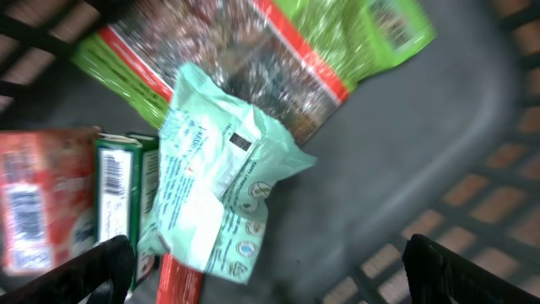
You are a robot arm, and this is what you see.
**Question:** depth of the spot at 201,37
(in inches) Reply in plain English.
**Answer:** The spot at 201,37 is at a depth of 6.1 in.

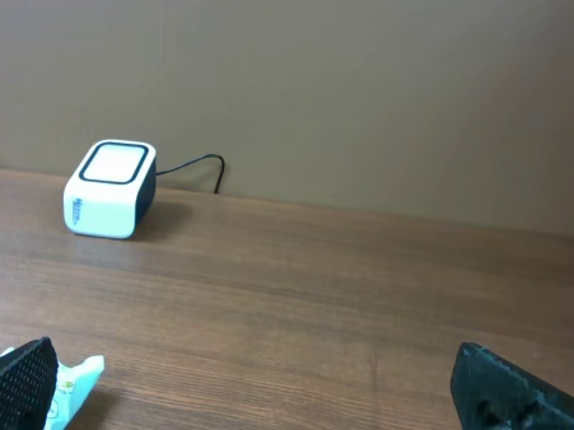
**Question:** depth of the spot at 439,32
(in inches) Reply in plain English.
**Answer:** The spot at 439,32 is at a depth of 20.8 in.

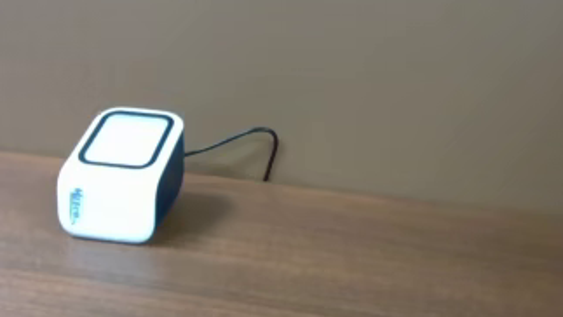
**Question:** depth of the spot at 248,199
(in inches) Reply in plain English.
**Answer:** The spot at 248,199 is at a depth of 23.8 in.

